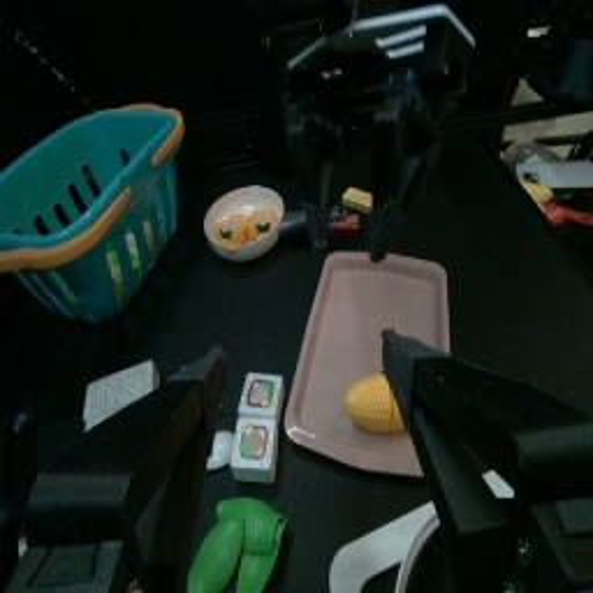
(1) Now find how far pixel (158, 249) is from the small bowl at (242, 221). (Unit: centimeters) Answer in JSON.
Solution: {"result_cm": 12.4}
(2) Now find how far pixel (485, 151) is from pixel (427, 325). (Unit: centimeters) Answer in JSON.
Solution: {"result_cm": 33.7}
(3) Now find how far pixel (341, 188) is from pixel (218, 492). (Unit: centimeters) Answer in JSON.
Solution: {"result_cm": 40.6}
